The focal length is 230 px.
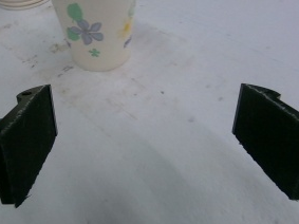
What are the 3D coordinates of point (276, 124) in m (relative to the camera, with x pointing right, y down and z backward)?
(0.044, 0.004, -0.085)

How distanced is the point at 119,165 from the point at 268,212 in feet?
0.289

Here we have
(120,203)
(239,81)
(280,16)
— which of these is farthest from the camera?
(280,16)

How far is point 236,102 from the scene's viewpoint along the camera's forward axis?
0.598 ft

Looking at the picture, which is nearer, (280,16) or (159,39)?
(159,39)

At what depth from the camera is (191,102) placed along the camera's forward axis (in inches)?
7.03

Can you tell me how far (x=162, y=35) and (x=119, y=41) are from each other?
0.068m

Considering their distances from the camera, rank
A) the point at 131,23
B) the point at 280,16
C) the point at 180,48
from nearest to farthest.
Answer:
the point at 131,23 → the point at 180,48 → the point at 280,16

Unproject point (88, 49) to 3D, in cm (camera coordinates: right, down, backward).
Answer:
(-4.7, -4.8, -17.0)

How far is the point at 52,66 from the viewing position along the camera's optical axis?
18.9cm

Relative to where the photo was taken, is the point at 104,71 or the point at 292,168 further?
the point at 104,71

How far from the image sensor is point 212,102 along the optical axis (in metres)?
0.180

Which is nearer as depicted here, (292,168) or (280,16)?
(292,168)

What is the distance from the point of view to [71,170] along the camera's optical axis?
0.137 m

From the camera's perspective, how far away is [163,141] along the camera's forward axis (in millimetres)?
156

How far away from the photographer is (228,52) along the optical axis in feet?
0.716

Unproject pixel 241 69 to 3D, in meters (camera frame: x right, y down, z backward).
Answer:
(0.078, -0.037, -0.206)

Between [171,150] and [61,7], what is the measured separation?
119 millimetres

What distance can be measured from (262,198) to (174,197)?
0.166ft

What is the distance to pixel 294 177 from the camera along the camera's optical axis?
0.259ft

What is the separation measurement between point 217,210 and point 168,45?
14.8 cm

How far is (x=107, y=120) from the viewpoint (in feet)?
0.530

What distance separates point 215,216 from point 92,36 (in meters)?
0.139
